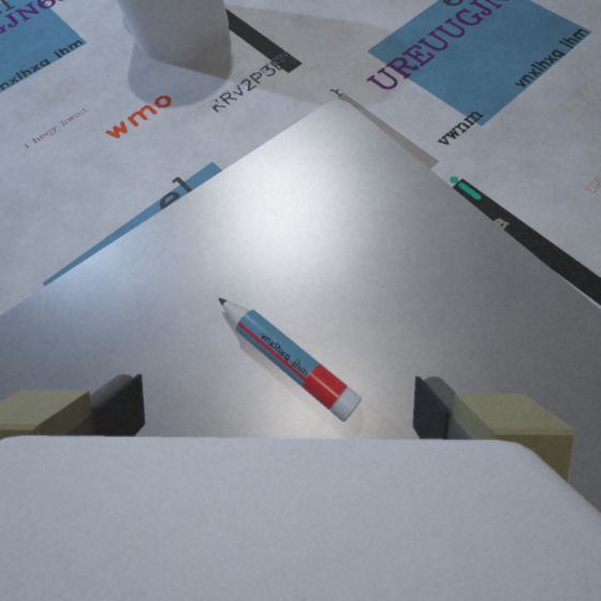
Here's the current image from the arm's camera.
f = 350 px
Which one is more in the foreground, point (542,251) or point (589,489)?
point (589,489)
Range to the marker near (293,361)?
roughly 0.200 meters
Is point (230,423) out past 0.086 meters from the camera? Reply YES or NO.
YES
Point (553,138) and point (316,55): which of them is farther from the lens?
point (316,55)
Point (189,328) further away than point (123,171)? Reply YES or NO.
NO
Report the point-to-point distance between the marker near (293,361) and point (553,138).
roughly 0.259 meters
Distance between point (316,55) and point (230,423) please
roughly 0.313 meters
